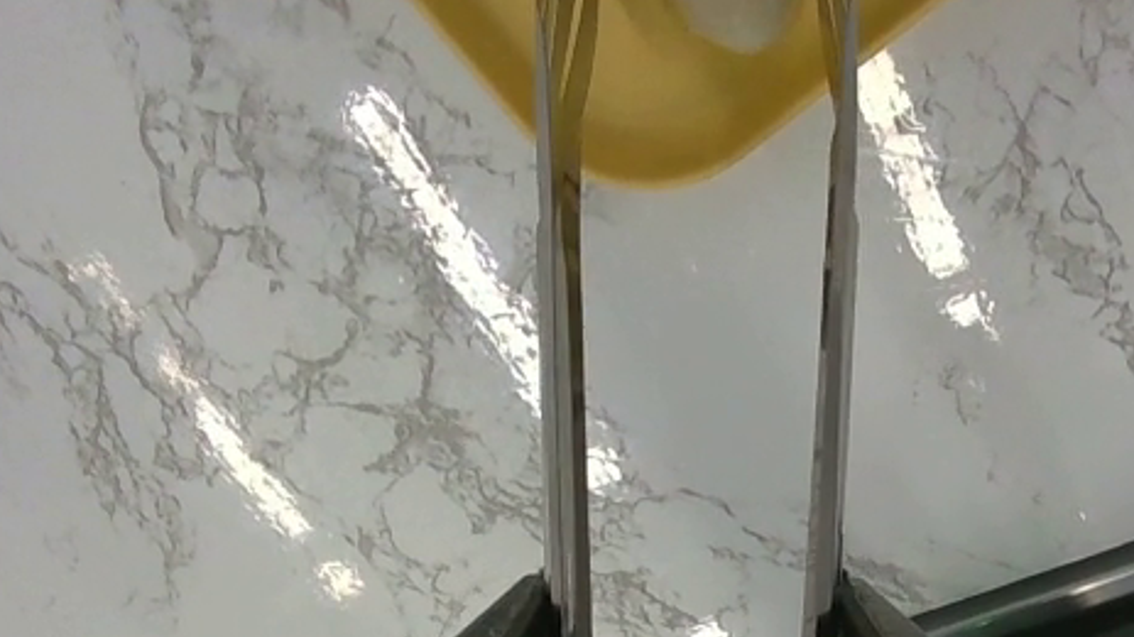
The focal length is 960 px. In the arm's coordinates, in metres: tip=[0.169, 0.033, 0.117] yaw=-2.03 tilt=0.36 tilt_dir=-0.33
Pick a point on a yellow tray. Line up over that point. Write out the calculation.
Yellow tray: at (677, 104)
Spot straight below the gripper: (714, 332)
Offset right in the image ≈ -0.008 m
Offset up in the image ≈ 0.057 m
Image right, in the arm's axes = (cos(yaw), sin(yaw)) = (cos(-2.03), sin(-2.03)) = (-0.443, -0.896)
Image up, in the arm's axes = (-sin(yaw), cos(yaw)) = (0.896, -0.443)
Move = offset right × image right + offset up × image up = -0.008 × (-0.443, -0.896) + 0.057 × (0.896, -0.443) = (0.055, -0.018) m
Goal = tip + move = (0.169, 0.033) + (0.055, -0.018) = (0.224, 0.015) m
Length of the move = √(0.055² + (-0.018)²) = 0.058 m
Lined up before the move (within 0.02 m)? 0.058 ≥ 0.02, so no
